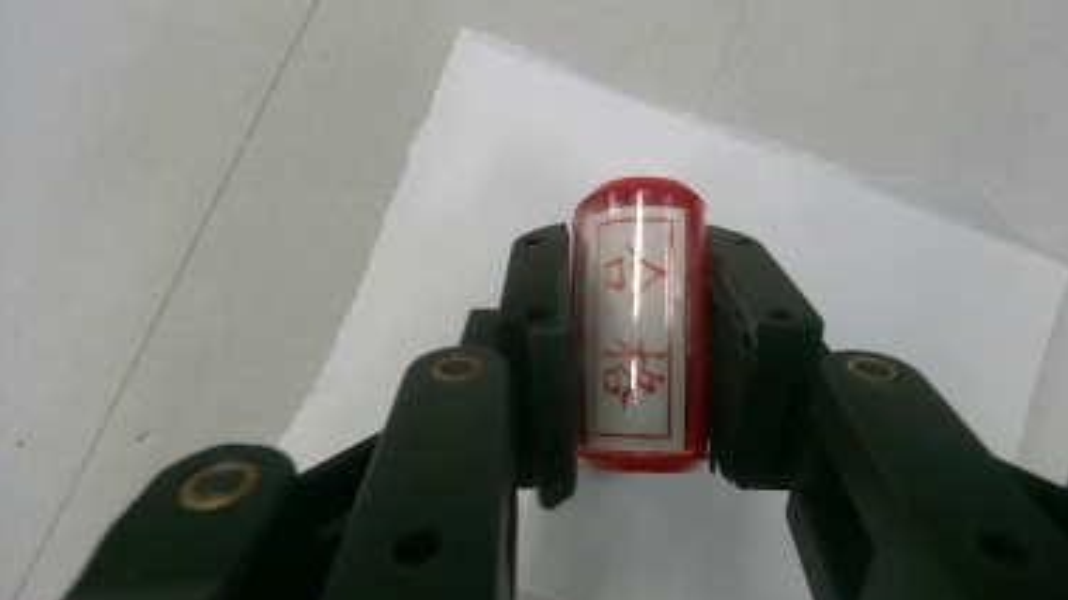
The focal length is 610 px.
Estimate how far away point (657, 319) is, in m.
0.10
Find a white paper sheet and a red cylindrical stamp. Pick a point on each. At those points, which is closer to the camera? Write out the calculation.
White paper sheet: at (660, 556), depth ≈ 12.6 cm
Red cylindrical stamp: at (641, 302), depth ≈ 9.9 cm
Compare the depths: 9.9 < 12.6
Closer: red cylindrical stamp
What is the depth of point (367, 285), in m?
0.13
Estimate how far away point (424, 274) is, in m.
0.13
